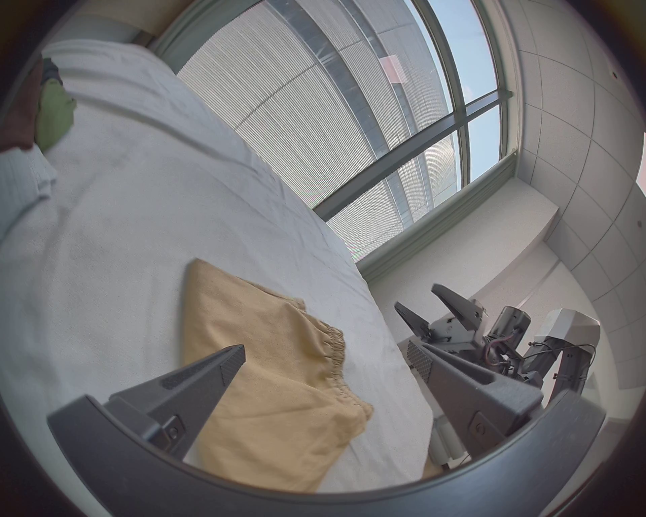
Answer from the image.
Depth comparison between the point at (343, 178) and the point at (275, 272): which is farther?
the point at (343, 178)

Does the camera see the point at (279, 115) at a greater distance than the point at (234, 320)?
yes

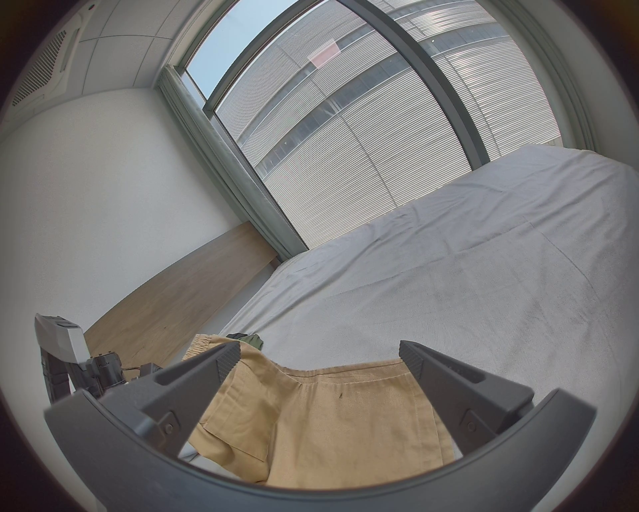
Depth comparison between the point at (314, 398) and the point at (260, 101): which is farther?
the point at (260, 101)

Does the camera see the point at (358, 170) at a greater distance than the point at (280, 291)?
yes

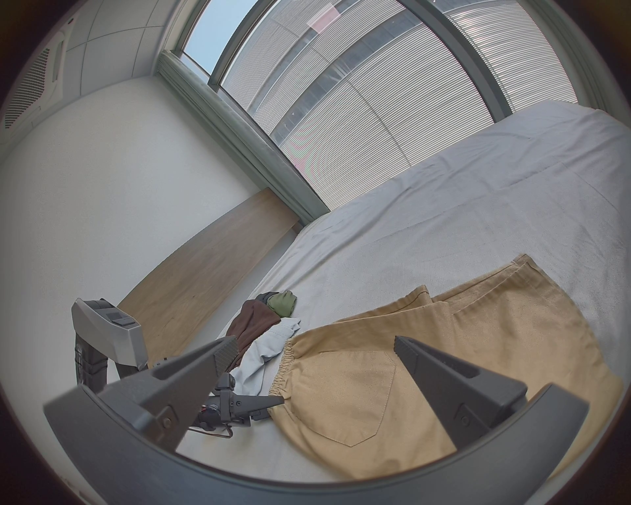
Depth comparison between the point at (444, 141) and the point at (417, 254): which is farther?
the point at (444, 141)

Does the camera see the point at (194, 262) at a greater distance than the point at (356, 199)?
no

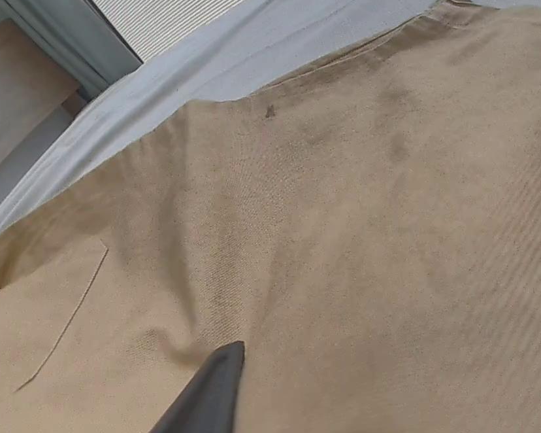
Depth comparison between the point at (314, 85) and the point at (186, 85): which is farther?
the point at (186, 85)

Does the camera see the point at (38, 59) at a greater distance than the point at (317, 232)?
yes

